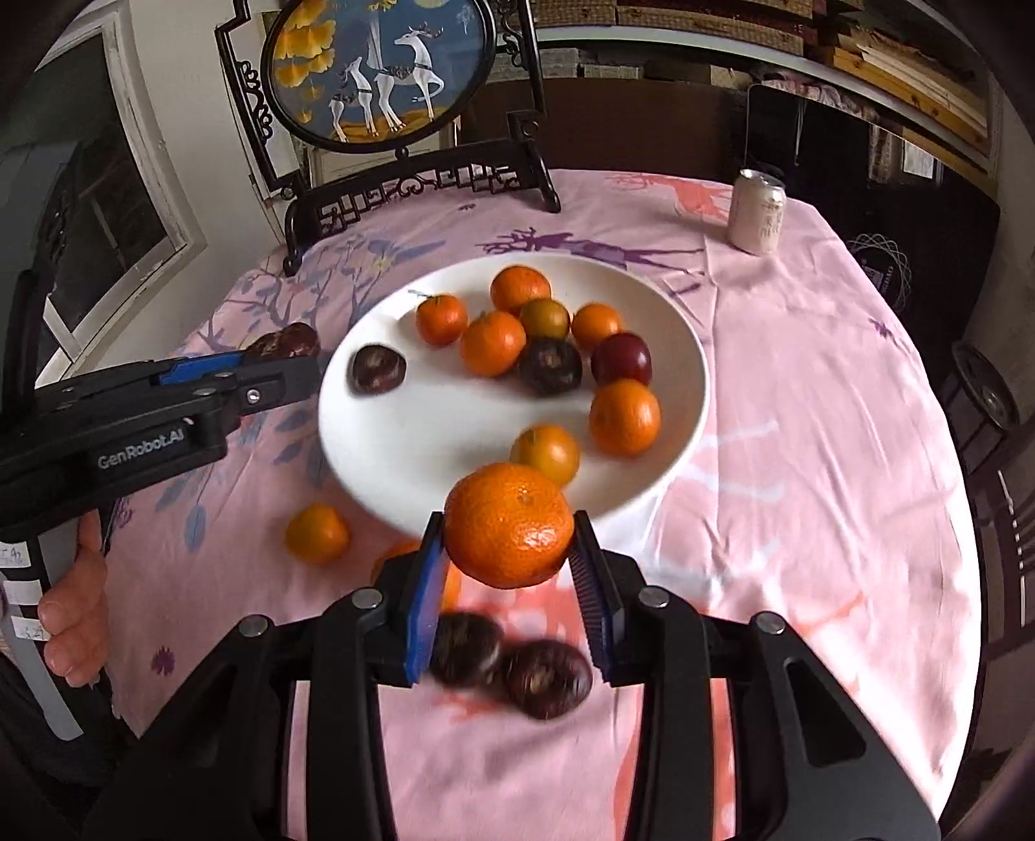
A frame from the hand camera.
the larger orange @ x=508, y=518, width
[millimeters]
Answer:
36 millimeters
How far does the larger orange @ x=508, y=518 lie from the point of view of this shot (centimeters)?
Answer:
10.2 centimeters
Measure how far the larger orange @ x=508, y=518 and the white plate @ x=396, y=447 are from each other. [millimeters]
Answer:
165 millimeters
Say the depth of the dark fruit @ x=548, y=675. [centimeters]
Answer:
14.8 centimeters
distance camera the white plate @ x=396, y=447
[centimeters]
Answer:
24.9 centimeters
